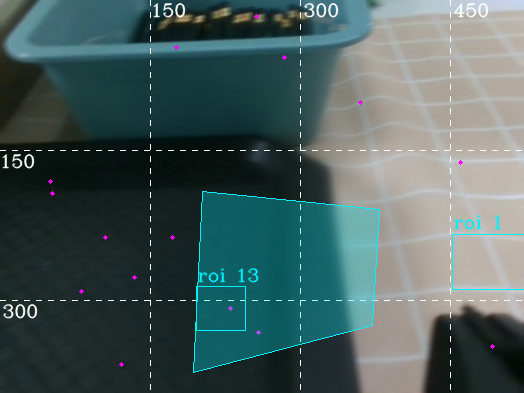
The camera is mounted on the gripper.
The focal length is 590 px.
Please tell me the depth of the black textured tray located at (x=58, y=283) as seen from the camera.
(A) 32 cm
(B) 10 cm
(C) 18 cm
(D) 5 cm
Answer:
A
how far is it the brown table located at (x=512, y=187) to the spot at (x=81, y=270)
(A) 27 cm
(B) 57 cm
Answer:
A
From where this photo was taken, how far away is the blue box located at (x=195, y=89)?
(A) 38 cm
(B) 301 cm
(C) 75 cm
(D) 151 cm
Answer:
A
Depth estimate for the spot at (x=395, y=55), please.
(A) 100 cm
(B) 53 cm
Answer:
B
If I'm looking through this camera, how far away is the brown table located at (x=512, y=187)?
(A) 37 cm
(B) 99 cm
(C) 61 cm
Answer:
A
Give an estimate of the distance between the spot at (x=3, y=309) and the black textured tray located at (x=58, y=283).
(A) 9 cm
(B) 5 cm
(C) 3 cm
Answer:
C
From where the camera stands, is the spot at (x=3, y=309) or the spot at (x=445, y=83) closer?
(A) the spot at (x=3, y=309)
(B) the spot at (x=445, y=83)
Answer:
A
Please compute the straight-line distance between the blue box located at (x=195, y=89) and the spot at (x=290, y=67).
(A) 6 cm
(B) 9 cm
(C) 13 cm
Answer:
A
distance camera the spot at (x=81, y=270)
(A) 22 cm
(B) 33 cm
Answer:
B
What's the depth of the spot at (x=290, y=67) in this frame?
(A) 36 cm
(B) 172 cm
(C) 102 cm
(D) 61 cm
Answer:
A
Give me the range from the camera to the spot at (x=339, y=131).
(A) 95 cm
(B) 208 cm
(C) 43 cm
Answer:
C
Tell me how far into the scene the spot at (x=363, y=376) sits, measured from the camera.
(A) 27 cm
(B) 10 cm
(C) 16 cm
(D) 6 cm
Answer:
A
